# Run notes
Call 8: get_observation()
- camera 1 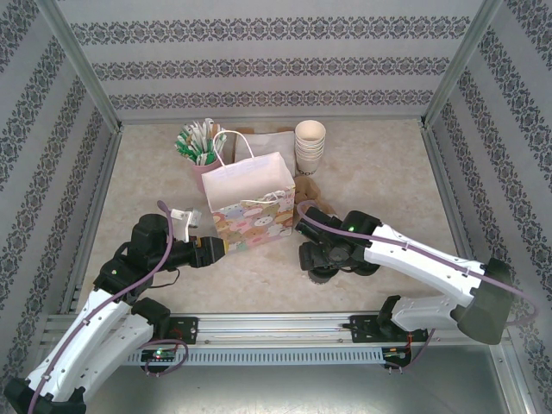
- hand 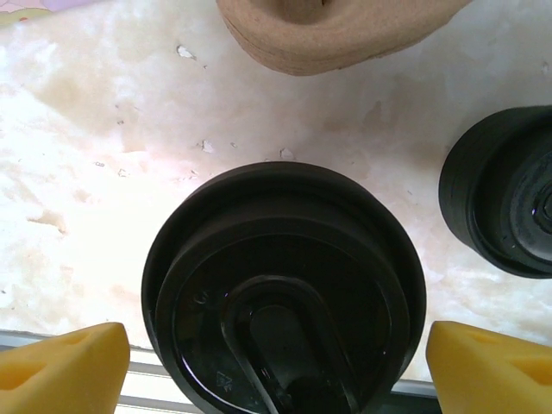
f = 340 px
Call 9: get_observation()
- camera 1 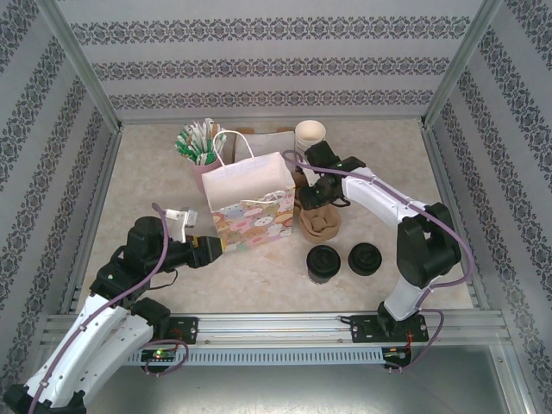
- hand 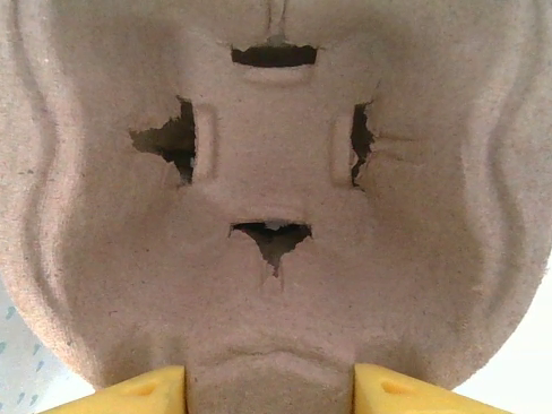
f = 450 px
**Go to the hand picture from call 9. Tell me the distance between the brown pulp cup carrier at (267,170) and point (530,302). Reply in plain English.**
Around 0.068 m.

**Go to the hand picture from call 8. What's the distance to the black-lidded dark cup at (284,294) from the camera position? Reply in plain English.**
0.089 m or so.

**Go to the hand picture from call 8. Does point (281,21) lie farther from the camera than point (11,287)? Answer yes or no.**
No

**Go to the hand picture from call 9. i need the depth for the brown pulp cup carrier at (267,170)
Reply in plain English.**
Maybe 0.120 m.

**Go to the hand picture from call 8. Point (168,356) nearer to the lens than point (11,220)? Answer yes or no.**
Yes

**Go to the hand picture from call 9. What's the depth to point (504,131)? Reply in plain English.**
0.081 m or so.

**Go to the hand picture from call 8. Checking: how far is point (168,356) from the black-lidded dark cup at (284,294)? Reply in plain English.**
Looks like 0.045 m.

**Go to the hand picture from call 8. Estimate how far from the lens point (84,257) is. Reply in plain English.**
0.223 m from the camera.

